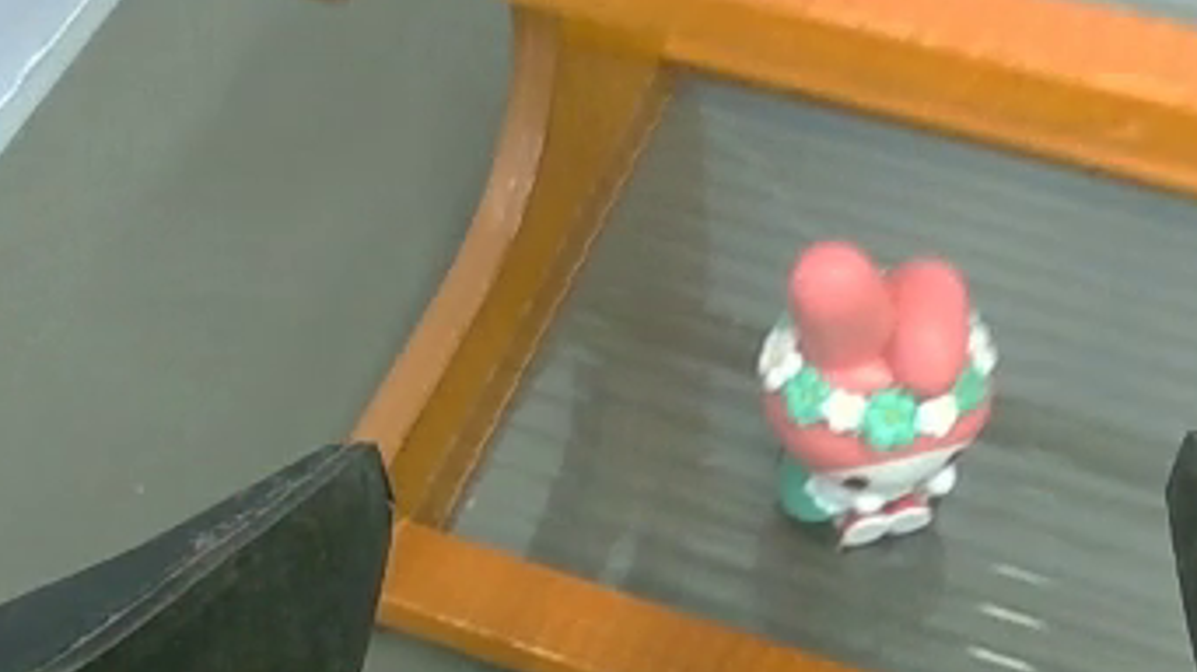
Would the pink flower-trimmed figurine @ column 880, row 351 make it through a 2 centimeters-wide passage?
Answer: No
